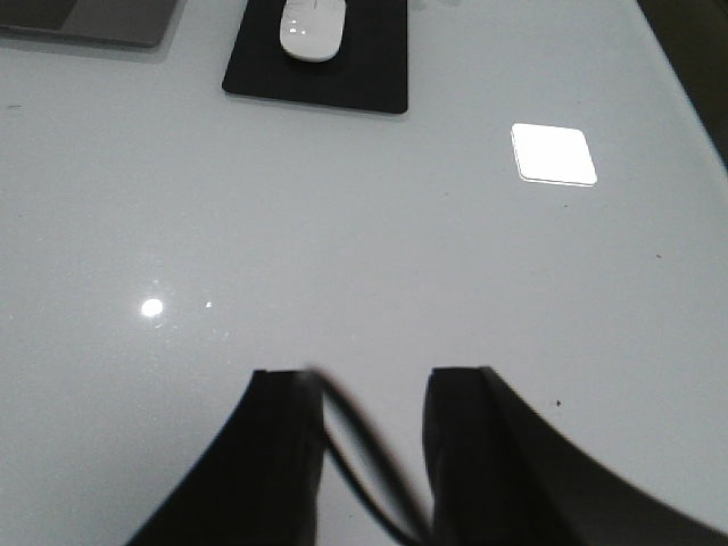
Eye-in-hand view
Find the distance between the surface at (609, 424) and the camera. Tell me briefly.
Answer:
It's 349mm away.
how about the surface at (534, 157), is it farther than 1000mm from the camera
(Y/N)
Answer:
N
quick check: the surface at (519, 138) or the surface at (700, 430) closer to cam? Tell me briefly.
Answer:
The surface at (700, 430) is the nearer one.
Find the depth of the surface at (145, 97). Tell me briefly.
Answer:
Around 474mm.
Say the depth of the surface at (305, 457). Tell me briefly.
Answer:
It's 89mm away.
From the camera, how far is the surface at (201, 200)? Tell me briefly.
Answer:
About 415mm.
